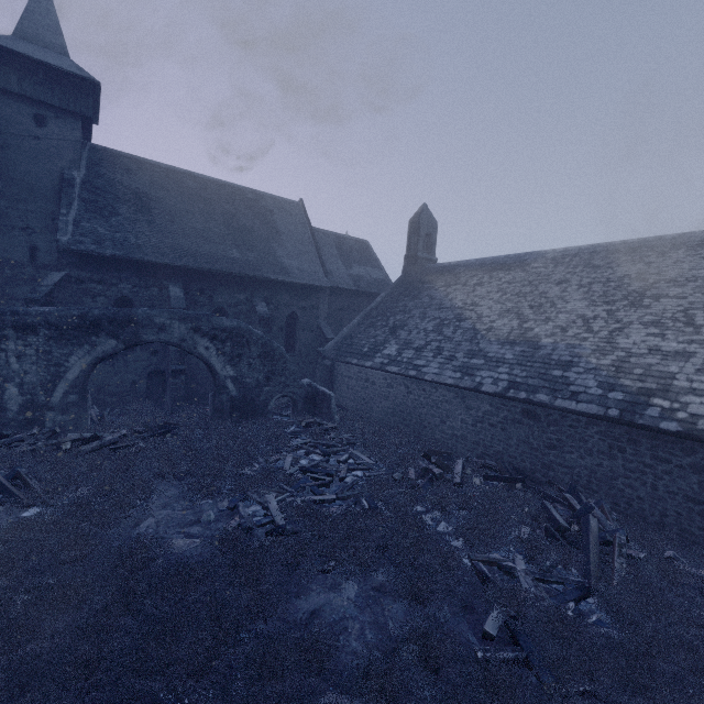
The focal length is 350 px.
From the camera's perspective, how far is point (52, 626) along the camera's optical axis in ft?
16.1

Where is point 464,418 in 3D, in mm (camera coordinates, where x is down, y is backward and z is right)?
(2492, -13180, 4222)

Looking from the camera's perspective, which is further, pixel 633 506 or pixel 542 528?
pixel 633 506

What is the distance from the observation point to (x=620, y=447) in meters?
9.27

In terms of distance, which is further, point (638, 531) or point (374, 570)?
point (638, 531)

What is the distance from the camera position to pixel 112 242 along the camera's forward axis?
52.7 ft

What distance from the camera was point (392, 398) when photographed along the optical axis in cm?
1641

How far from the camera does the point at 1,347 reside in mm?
11281

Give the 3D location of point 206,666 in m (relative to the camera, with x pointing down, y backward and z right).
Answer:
(4.08, -4.58, -1.90)

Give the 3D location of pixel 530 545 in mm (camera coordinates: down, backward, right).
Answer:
(4280, -7805, 3963)

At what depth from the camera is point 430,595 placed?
6176 mm

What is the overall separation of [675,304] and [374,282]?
1744cm

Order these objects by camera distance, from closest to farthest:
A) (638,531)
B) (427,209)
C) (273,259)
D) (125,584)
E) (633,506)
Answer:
(125,584), (638,531), (633,506), (273,259), (427,209)

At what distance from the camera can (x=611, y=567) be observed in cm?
715

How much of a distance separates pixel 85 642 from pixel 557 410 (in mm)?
11568

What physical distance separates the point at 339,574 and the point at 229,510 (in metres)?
3.38

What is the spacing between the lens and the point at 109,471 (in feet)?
32.3

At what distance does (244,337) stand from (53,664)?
11.7 metres

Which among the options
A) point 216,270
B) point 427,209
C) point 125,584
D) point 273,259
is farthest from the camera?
point 427,209

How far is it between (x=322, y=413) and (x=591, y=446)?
1047 centimetres

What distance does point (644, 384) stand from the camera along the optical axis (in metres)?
9.51

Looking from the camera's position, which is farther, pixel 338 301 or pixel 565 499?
pixel 338 301

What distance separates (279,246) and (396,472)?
52.8 ft
